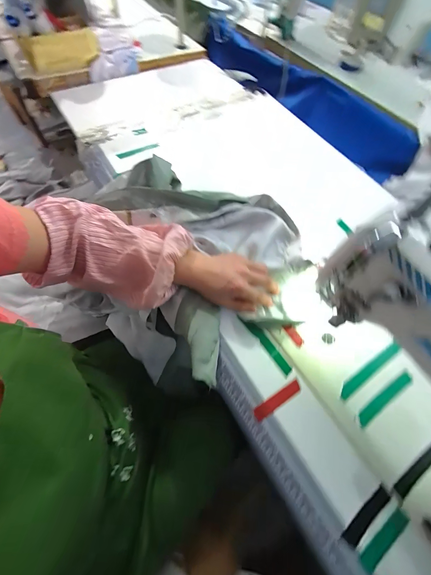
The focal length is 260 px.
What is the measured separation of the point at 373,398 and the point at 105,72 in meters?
0.994

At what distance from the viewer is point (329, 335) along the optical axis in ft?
1.314

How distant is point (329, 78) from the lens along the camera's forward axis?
78.8 cm

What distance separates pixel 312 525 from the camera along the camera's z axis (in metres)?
0.313

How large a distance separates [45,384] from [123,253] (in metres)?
0.189

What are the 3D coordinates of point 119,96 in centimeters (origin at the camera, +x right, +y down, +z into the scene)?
(-26.5, -52.6, 69.5)

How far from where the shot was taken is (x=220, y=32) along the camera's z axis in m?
1.019

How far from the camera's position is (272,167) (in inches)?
27.09

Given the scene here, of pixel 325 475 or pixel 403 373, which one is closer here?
pixel 325 475

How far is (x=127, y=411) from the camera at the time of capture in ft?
1.414

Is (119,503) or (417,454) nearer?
(417,454)

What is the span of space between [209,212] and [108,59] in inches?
24.55

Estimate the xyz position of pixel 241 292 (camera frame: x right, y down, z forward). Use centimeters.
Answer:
(3.9, 0.7, 37.9)

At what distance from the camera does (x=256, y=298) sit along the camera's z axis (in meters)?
0.387

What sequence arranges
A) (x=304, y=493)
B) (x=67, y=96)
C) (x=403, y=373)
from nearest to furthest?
(x=304, y=493), (x=403, y=373), (x=67, y=96)

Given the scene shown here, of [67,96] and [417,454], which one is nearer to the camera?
[417,454]

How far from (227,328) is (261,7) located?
149.9cm

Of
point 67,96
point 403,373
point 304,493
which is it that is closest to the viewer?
point 304,493

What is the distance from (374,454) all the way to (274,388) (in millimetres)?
147

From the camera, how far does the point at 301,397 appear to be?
360 millimetres

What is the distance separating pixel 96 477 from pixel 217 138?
73.3 centimetres

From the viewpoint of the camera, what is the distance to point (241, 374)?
0.373m

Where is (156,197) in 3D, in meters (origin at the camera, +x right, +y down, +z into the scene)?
(-0.100, -0.155, 0.437)
